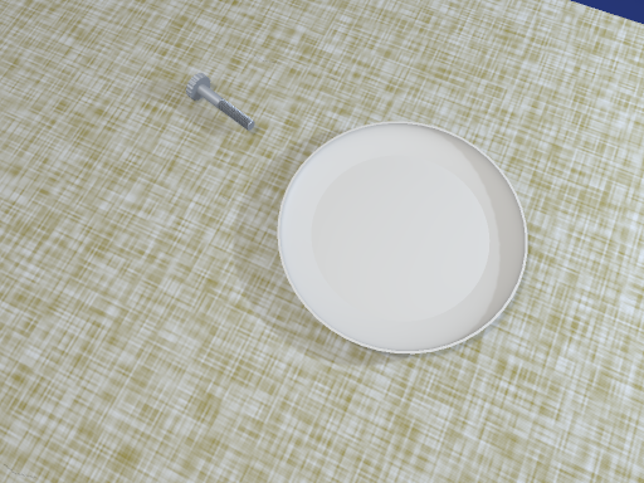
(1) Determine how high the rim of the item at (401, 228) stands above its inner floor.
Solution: 0.4 in
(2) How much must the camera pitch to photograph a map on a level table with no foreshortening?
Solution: 20 deg
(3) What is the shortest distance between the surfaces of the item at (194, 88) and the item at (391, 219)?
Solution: 1.9 in
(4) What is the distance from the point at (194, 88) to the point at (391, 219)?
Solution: 6.5 in
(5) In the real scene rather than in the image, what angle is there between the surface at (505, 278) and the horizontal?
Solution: 24 deg
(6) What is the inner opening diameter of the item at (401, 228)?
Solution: 6.1 in
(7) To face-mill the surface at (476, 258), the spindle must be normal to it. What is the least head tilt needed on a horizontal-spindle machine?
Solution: 90 deg
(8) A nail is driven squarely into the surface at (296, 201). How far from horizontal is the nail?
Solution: 65 deg
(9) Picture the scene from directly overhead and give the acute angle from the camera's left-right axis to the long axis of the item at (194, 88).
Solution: 40 deg
